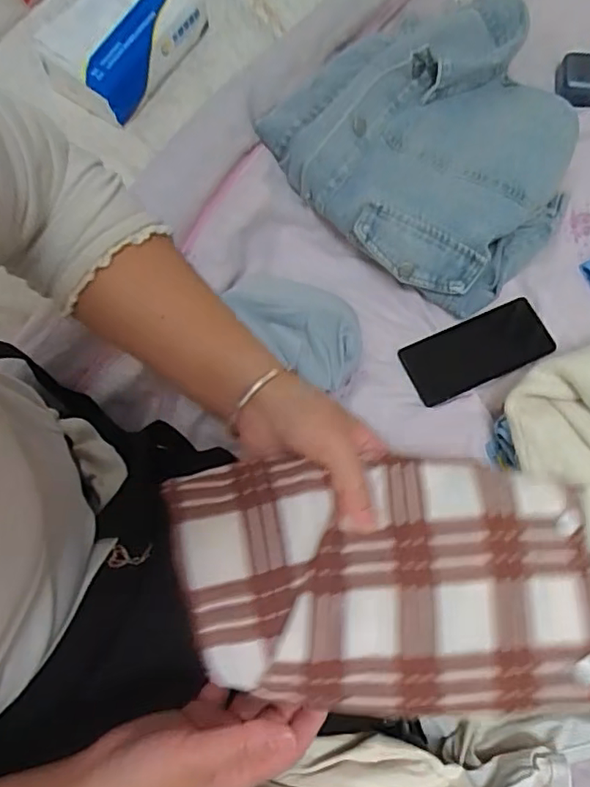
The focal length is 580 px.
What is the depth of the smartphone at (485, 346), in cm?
65.1
